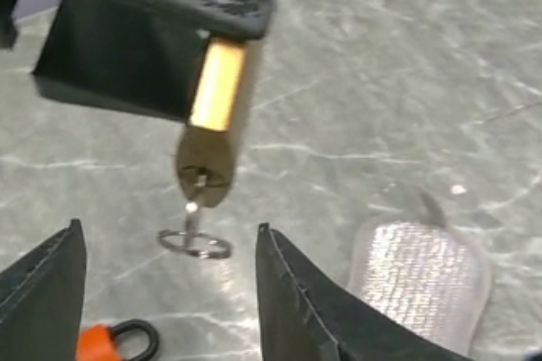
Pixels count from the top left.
Question: Approach-axis distance from fingertips to the padlock near [217, 111], please.
Answer: approx. 27 millimetres

Question: Verify: TCP axis passes within 50 millimetres of the padlock near [217, 111]. (Y/N)
Answer: Y

